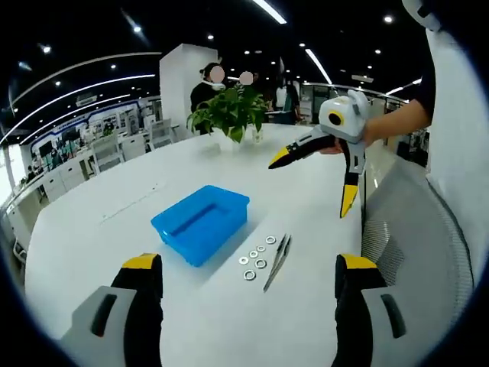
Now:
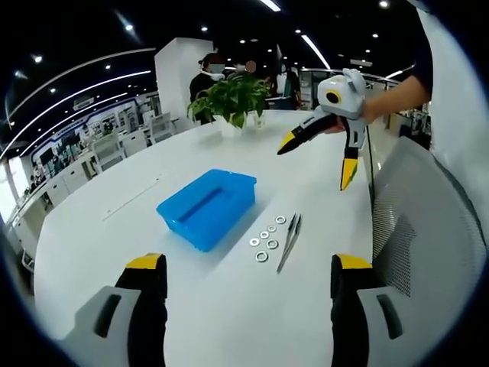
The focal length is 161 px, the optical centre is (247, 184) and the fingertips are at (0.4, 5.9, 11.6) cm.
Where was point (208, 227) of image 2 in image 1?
[200, 242]
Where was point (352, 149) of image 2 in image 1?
[353, 175]
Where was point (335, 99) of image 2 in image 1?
[337, 120]
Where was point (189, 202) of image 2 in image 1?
[184, 216]
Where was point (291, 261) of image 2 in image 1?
[279, 280]
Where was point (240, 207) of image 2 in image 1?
[232, 225]
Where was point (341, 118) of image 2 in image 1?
[340, 140]
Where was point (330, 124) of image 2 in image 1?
[327, 144]
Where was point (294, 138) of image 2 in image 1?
[288, 154]
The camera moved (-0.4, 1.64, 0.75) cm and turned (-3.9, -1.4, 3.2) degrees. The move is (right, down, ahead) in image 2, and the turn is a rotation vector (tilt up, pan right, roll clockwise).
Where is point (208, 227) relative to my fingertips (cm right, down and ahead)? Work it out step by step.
Same point in image 1: (200, 242)
Lens distortion: small
With the camera's turn undone = (200, 242) rotated by (3.9, 1.4, -3.2) degrees = (208, 232)
Disparity in y = 232 − 227 = 5 px, too small to triangulate
Estimated depth ≈ 22.1 cm
Right of the camera ≈ -5.6 cm
Down from the camera ≈ 6.2 cm
Offset = (right, down, depth) − fingertips = (-5.6, 6.2, 22.1) − (0.4, 5.9, 11.6) = (-6.0, 0.3, 10.5) cm
Between the fingers? no
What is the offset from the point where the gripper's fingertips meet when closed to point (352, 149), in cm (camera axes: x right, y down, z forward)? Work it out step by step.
Same point in image 1: (353, 175)
Lens distortion: too large to triangulate
Estimated depth ≈ 21.2 cm
Right of the camera ≈ 16.7 cm
Down from the camera ≈ -5.5 cm
Offset = (right, down, depth) − fingertips = (16.7, -5.5, 21.2) − (0.4, 5.9, 11.6) = (16.3, -11.4, 9.6) cm
Between the fingers? no
